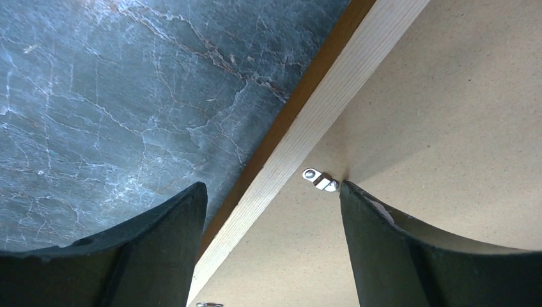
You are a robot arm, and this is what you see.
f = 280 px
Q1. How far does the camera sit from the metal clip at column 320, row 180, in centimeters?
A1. 14.9cm from the camera.

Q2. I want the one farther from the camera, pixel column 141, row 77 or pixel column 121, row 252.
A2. Looks like pixel column 141, row 77.

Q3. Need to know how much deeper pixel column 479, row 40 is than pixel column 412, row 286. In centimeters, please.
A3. Estimated 3.5cm.

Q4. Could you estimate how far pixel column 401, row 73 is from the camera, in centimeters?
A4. About 11.2cm from the camera.

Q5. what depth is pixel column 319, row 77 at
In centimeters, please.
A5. Looks like 10.3cm.

